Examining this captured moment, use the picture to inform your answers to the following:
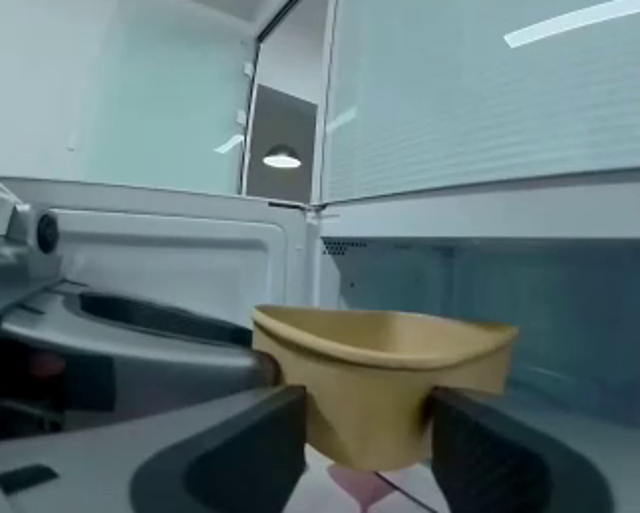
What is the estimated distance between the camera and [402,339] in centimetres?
17.0

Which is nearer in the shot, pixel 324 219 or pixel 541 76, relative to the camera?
pixel 324 219

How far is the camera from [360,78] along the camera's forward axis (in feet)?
2.783

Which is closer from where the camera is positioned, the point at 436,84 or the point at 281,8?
the point at 436,84

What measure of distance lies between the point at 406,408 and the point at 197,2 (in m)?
2.357

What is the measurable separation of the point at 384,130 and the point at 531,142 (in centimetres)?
40.8

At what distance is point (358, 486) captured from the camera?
0.237 m

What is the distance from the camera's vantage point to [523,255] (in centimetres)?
36.8

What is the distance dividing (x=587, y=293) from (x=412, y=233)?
0.294 metres

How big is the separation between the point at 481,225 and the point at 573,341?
0.311m

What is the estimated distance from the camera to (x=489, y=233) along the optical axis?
0.158 metres

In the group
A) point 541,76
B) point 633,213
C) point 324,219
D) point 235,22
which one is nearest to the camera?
point 633,213

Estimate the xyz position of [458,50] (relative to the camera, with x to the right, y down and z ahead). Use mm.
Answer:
(308, -481, 560)

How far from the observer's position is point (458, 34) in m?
0.554

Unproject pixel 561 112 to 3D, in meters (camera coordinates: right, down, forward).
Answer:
(0.418, -0.255, 0.391)

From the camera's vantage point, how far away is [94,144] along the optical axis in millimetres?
1384

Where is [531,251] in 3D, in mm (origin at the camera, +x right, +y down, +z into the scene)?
(296, -5, 358)

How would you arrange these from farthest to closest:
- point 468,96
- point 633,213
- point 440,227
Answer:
1. point 468,96
2. point 440,227
3. point 633,213

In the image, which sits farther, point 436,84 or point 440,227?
point 436,84

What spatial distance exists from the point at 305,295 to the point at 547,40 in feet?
2.077

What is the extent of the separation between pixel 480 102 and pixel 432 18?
310 mm

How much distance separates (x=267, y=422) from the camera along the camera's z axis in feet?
0.262

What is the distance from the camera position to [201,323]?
16.5cm
